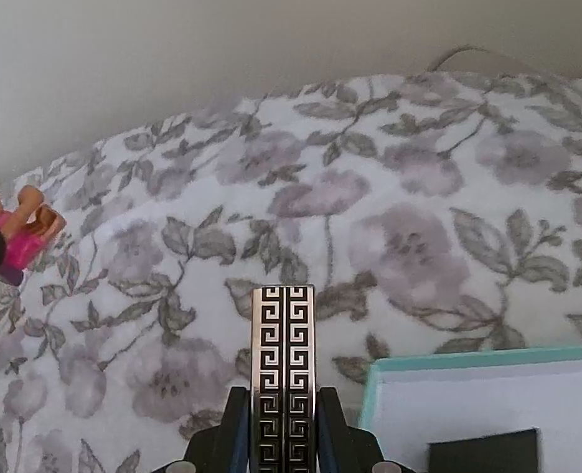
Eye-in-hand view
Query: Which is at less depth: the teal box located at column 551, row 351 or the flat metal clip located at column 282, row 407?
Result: flat metal clip
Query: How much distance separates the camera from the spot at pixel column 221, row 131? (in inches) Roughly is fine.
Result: 14
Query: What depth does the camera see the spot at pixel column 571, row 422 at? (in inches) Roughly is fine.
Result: 5
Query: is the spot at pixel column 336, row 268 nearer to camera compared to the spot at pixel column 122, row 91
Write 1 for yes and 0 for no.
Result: 1
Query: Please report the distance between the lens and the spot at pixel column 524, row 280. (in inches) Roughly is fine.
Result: 8
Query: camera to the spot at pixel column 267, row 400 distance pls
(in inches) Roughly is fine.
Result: 4
